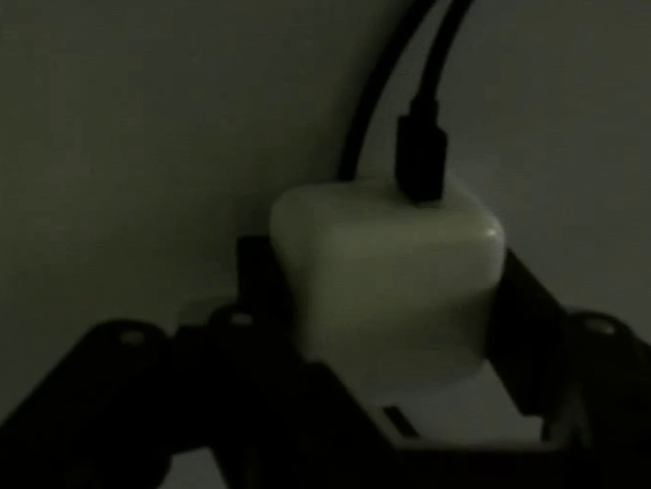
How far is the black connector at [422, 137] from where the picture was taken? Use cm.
14.0 cm.
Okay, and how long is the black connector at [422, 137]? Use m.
0.022 m.
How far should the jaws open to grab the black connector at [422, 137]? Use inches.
0.4 in.
